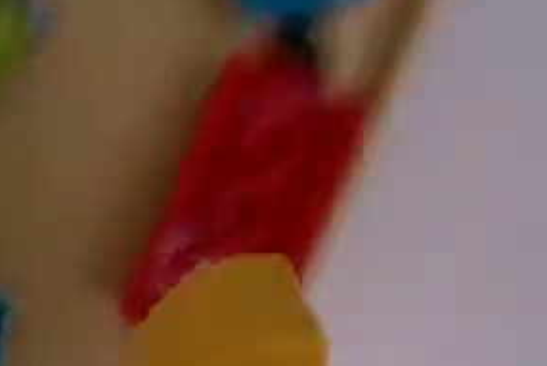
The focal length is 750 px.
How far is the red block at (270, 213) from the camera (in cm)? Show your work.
Physical span ≈ 3.7 cm
Edge pixels: (180, 171), (321, 237)
Apparent span = sqrt((321 - 180)^2 + (237 - 171)^2) = 156 px
Distance = focal length * physical span / apparent span = 750 * 3.7 / 156 = 17.8 cm
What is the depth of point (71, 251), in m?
0.19
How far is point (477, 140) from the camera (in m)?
0.20
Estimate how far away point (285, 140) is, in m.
0.17
